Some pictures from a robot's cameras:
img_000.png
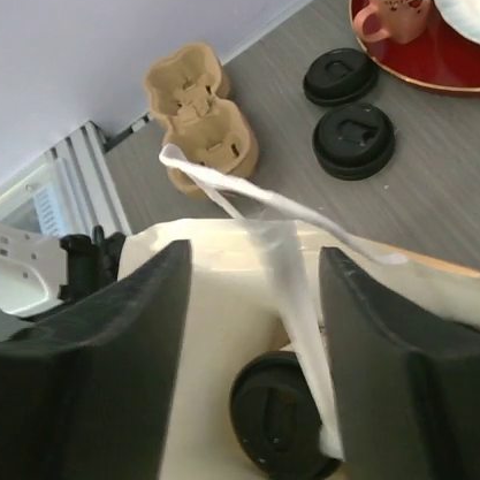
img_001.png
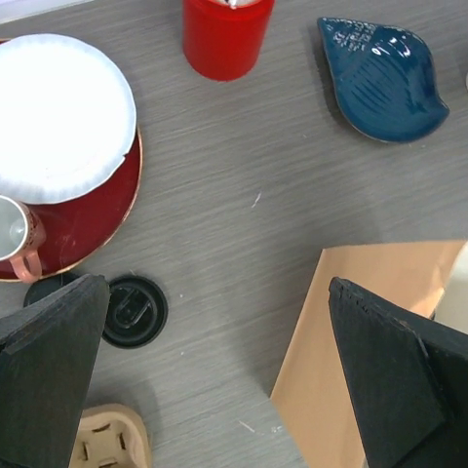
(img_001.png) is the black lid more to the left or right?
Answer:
Left.
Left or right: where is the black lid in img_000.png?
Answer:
Right.
